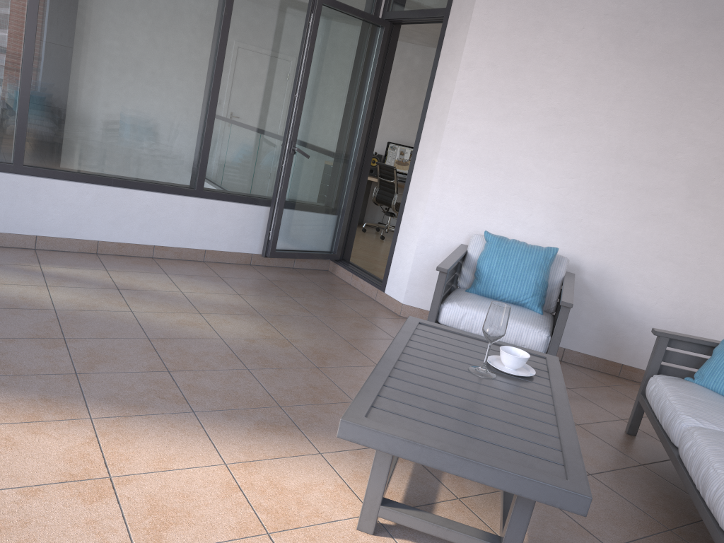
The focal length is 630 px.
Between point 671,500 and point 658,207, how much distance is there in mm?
2082

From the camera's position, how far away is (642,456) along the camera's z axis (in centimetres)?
317

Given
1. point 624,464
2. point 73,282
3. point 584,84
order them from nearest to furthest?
point 624,464 → point 73,282 → point 584,84

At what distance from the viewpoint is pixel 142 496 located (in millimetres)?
2015

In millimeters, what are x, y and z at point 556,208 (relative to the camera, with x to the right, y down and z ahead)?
(1339, -435, 4311)

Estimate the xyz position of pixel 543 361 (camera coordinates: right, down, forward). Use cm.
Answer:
(80, 40, 277)

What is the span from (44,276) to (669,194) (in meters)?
4.02

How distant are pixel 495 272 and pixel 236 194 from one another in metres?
2.22

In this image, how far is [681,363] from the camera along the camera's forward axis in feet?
10.9

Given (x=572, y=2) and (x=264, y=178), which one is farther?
(x=264, y=178)

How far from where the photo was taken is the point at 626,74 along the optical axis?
407 centimetres

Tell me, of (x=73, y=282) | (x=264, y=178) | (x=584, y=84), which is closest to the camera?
(x=73, y=282)

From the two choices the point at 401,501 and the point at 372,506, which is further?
the point at 401,501

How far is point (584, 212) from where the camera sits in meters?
4.28

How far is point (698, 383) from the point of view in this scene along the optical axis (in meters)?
3.14

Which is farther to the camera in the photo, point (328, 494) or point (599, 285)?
point (599, 285)

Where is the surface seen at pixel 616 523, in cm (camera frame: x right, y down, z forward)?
(101, 100, 249)

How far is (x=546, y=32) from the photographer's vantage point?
4141 mm

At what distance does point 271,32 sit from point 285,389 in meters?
3.00

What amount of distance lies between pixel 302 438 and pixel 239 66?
318cm

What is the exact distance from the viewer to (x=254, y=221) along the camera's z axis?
5.12 metres

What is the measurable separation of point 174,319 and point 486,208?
7.33 feet

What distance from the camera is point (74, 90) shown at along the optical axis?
13.9 feet
